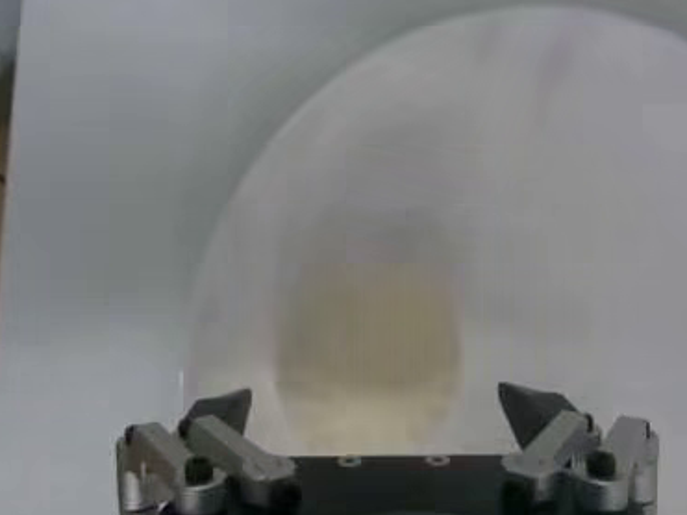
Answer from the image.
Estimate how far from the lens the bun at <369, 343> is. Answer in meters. Its depth is about 0.262 m.
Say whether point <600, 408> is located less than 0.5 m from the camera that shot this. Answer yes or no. Yes
